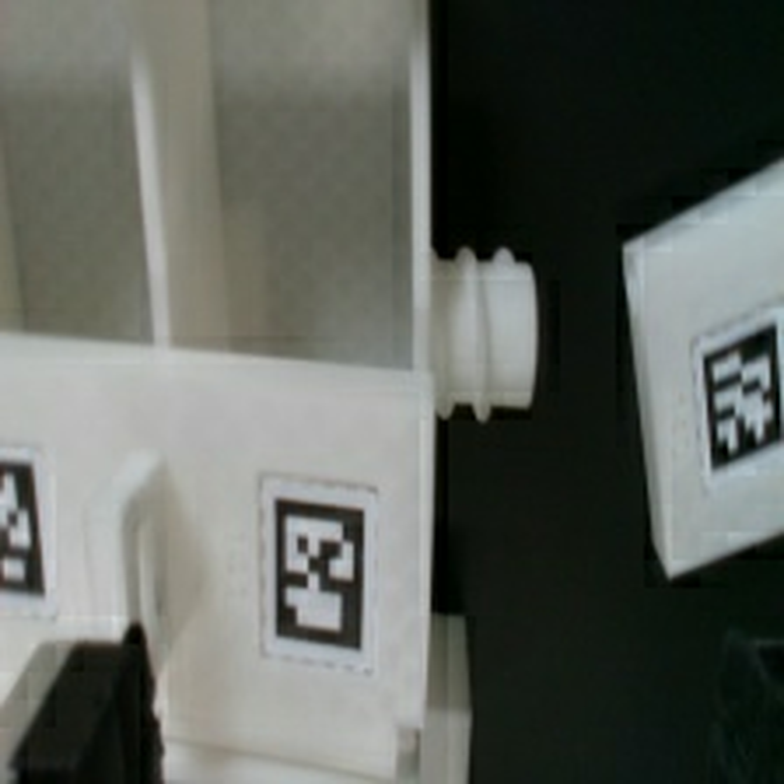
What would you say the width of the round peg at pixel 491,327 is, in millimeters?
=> 25 millimeters
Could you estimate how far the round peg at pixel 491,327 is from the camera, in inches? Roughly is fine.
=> 5 inches
